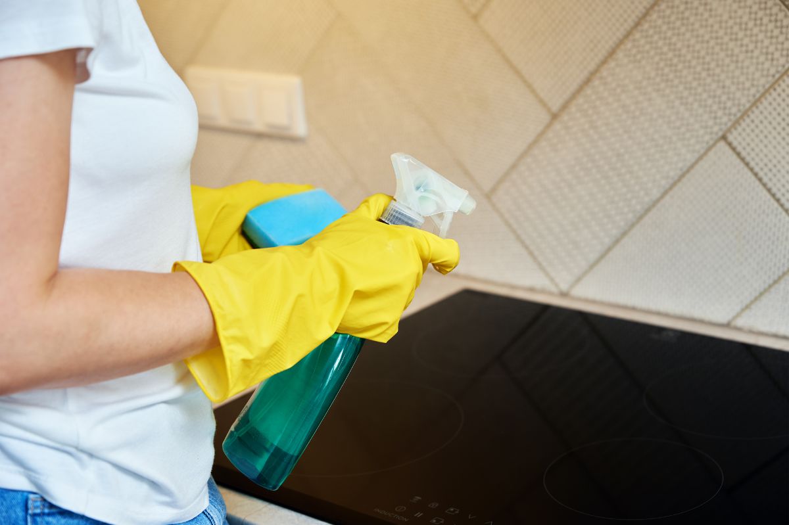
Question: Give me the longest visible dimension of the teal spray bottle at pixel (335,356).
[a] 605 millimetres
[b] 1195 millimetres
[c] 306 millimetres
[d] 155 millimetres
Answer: [c]

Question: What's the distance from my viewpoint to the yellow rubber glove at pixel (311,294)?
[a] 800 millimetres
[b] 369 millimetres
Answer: [a]

